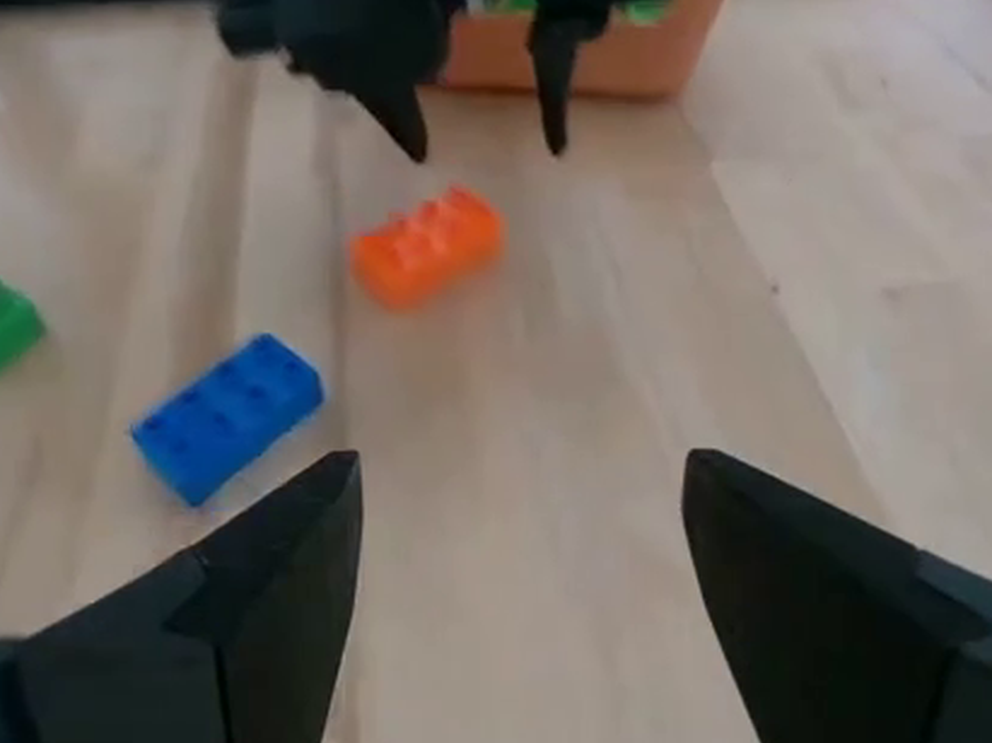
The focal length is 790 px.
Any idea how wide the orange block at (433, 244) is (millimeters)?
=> The orange block at (433, 244) measures 35 millimeters across.
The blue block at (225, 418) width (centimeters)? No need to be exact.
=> Edge to edge, the blue block at (225, 418) spans 4 centimeters.
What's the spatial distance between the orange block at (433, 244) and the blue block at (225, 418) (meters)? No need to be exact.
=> Measured point to point, the orange block at (433, 244) and the blue block at (225, 418) are 0.12 meters apart.
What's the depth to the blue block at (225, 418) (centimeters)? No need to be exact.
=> From the lens, the blue block at (225, 418) is about 28 centimeters away.
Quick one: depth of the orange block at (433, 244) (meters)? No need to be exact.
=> Seen from the camera, the orange block at (433, 244) lies at a depth of 0.34 meters.
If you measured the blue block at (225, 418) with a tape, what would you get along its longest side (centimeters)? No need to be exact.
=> The length of the blue block at (225, 418) is about 6 centimeters.
